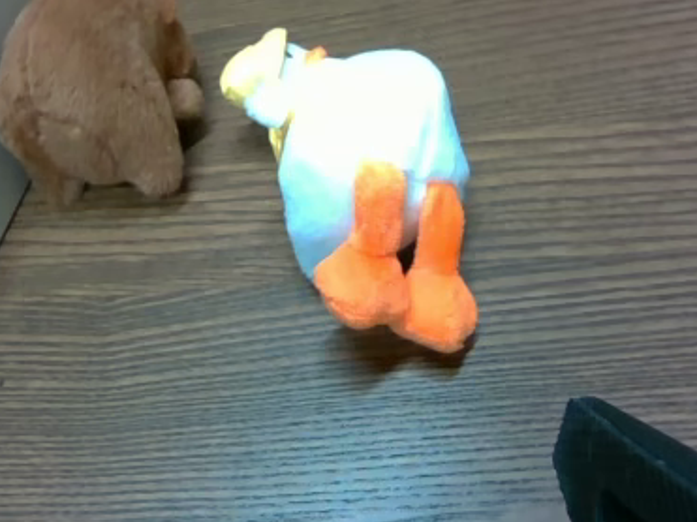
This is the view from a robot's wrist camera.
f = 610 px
Which border of the image, right or left, is farther from the brown soft toy?
right

In image coordinates where x increases rightward, what sign, positive or negative, does the horizontal displacement from the duck to the brown soft toy have?
negative

